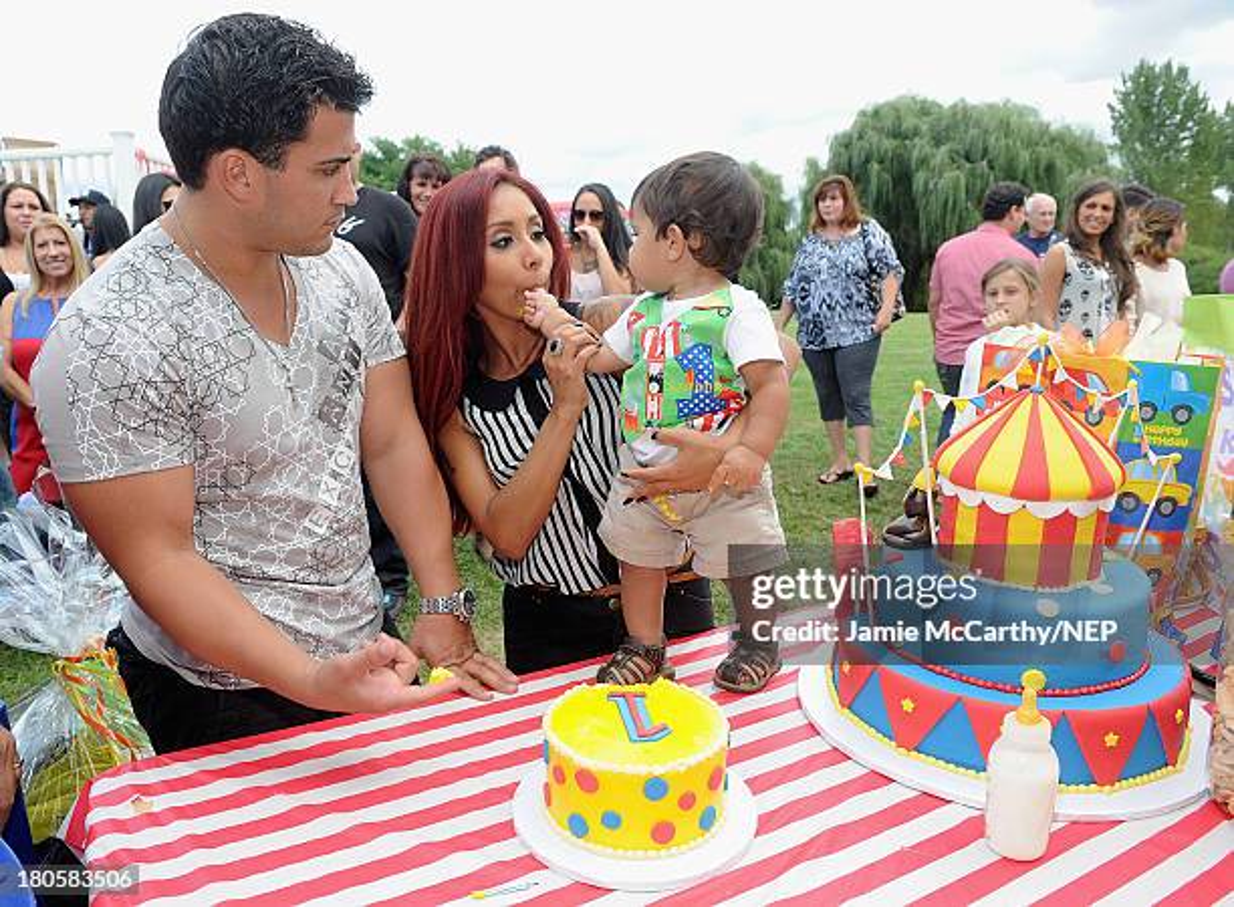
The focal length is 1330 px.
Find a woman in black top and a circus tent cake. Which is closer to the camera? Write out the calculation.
Woman in black top: pixel (527, 420), depth ≈ 188.5 cm
Circus tent cake: pixel (1029, 587), depth ≈ 144.2 cm
Compare the depths: 144.2 < 188.5
Closer: circus tent cake
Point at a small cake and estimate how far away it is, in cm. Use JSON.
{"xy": [636, 768], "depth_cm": 132.1}
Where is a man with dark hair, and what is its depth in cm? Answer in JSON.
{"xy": [251, 414], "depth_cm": 150.6}
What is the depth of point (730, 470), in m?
1.692
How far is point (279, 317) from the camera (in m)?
1.577
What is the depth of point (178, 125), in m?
1.441
